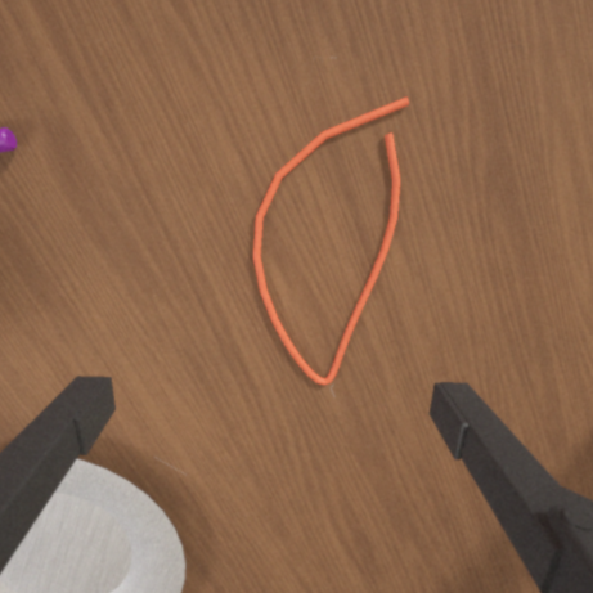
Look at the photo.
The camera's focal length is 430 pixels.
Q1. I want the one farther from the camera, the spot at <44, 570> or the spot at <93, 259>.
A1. The spot at <44, 570>

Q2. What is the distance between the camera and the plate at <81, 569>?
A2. 30.1 cm

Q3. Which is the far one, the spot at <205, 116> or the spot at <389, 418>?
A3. The spot at <389, 418>

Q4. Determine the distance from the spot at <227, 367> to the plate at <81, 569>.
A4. 19.7 cm

